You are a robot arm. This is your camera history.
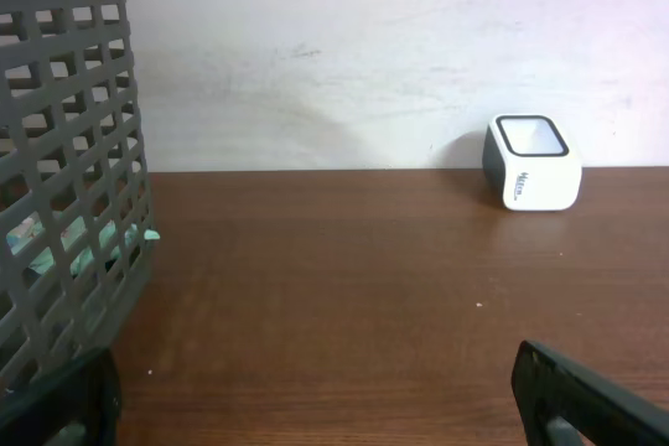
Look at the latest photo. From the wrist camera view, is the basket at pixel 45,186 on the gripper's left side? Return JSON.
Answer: {"estimate": true}
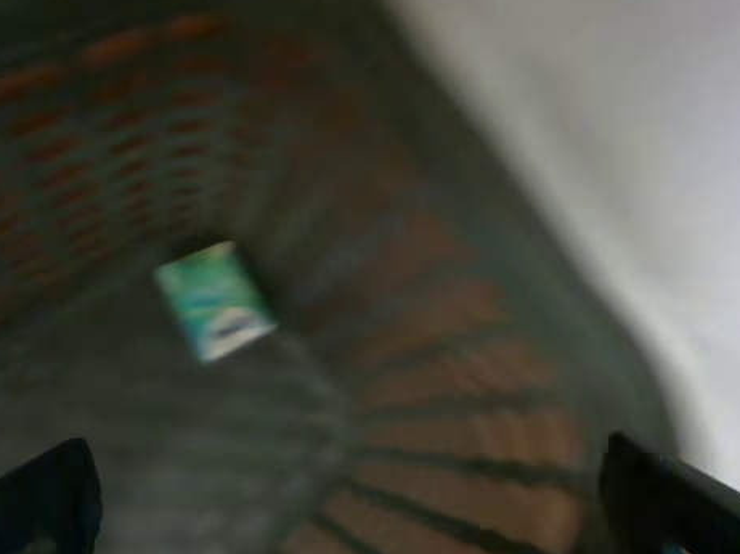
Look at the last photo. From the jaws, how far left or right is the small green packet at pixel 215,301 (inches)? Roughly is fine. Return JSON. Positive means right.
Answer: {"right_in": -4}
